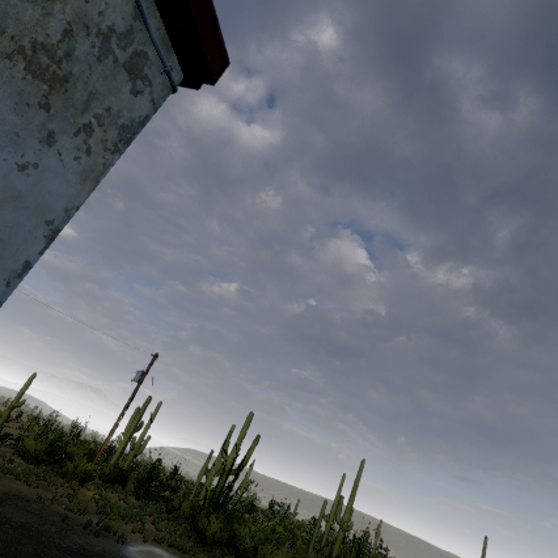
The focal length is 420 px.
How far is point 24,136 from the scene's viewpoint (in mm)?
1440

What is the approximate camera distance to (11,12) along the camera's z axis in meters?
1.32

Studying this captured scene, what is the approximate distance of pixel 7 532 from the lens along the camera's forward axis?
1072 cm

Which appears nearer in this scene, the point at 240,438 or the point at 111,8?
the point at 111,8

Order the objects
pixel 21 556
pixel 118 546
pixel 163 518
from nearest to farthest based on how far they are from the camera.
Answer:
pixel 21 556 < pixel 118 546 < pixel 163 518

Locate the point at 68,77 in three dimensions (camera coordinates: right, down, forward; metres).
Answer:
(-0.68, -0.66, 1.53)

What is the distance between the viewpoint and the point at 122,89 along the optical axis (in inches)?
68.5

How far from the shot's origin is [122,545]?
14419 millimetres

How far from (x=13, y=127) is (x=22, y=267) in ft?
1.48

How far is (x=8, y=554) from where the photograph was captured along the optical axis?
918cm

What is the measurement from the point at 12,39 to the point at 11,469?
22453 millimetres

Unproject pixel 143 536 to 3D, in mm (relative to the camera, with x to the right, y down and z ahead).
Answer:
(-5321, 10450, 17112)

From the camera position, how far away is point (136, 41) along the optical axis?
5.73 feet

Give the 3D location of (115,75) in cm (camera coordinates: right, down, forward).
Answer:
(-59, -76, 170)

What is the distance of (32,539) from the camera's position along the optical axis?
432 inches

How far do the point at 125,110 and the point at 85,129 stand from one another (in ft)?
0.69

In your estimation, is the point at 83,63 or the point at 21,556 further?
the point at 21,556

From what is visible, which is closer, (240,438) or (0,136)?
(0,136)

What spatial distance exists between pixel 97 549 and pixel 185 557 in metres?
5.62

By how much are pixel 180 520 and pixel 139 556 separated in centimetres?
1238

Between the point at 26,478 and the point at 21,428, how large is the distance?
58982 millimetres

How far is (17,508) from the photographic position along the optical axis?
13.9m

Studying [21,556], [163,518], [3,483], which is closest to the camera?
[21,556]
